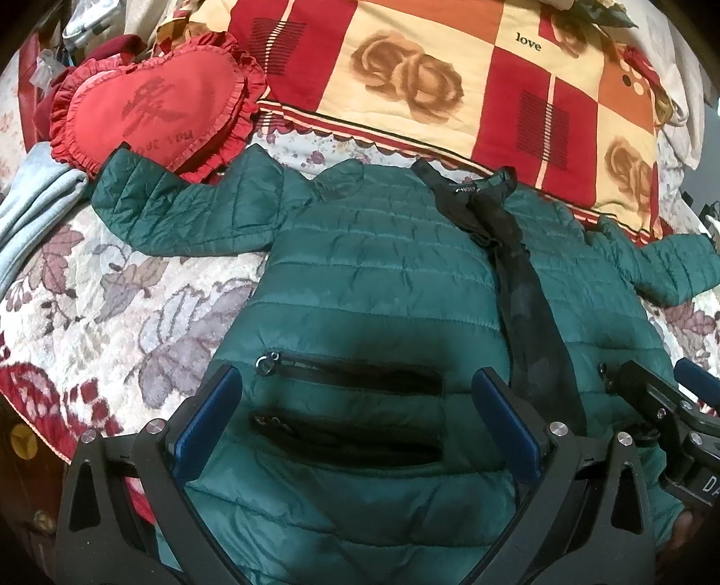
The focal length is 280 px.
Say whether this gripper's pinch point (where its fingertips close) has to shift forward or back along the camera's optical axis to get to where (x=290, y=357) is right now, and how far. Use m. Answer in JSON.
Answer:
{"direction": "forward", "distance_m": 0.042}

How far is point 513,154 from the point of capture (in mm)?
384

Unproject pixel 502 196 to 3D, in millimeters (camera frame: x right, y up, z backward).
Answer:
(229, 154, -374)

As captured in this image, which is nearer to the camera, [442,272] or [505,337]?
[505,337]

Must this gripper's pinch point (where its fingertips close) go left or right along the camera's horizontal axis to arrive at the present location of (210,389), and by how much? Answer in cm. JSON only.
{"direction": "left", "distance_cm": 5.3}

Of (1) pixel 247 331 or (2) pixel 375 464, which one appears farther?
(1) pixel 247 331

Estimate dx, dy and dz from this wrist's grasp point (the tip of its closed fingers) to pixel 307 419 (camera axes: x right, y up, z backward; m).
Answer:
(-0.028, -0.037, -0.018)

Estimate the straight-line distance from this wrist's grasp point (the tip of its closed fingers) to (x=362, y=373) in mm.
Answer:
38

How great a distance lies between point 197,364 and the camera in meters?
0.188

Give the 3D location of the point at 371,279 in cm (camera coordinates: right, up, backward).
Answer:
(1.2, 1.2, -21.6)

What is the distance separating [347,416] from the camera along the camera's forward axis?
14.9cm

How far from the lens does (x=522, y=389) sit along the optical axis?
15.4 cm

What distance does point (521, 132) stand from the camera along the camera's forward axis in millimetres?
370

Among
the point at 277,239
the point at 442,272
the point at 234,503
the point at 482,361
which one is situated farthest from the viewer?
the point at 277,239

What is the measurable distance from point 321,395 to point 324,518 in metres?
0.074

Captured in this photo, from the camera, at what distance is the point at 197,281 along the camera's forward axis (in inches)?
10.32

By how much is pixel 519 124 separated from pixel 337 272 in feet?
1.461

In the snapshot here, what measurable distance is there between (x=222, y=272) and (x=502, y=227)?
0.322 m

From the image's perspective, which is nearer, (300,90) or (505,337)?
(505,337)

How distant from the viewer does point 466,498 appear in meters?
0.109

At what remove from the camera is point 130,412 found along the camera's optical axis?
164mm

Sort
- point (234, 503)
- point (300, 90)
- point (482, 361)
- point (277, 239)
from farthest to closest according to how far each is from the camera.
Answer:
point (300, 90) > point (277, 239) > point (482, 361) > point (234, 503)

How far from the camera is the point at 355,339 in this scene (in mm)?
181

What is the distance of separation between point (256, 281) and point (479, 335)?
20.1cm

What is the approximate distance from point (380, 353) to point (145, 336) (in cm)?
22.7

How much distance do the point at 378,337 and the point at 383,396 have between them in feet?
0.134

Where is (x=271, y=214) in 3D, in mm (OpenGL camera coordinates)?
(-92, 87, -282)
